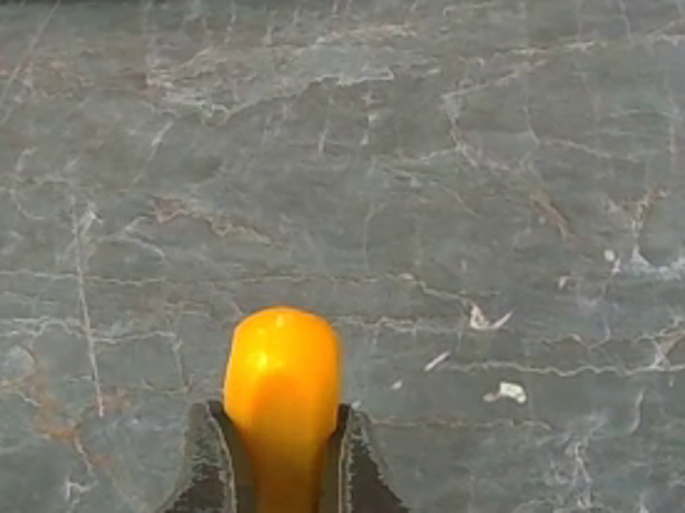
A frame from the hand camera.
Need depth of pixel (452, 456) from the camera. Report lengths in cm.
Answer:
Approx. 25.9 cm.
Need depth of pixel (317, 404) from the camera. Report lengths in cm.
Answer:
Approx. 12.7 cm.
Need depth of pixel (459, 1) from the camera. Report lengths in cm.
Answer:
Approx. 35.8 cm.
